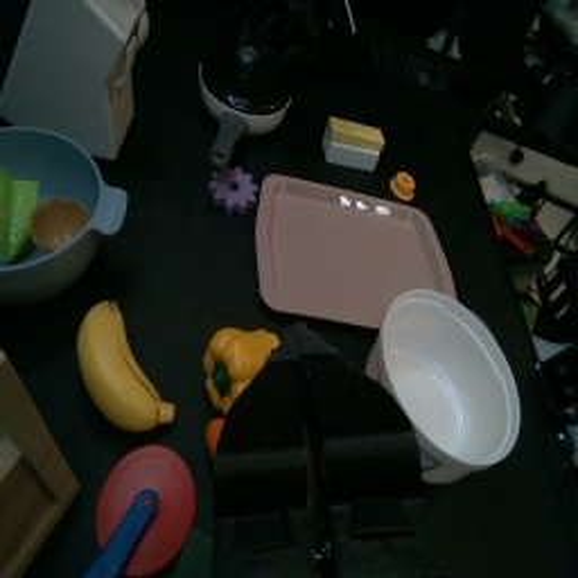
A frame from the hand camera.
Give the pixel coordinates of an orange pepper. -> (235, 362)
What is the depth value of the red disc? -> I'd estimate 23.2 cm.
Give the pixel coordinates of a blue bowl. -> (71, 168)
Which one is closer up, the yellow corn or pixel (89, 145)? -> This image doesn't seem to have a yellow corn in it.
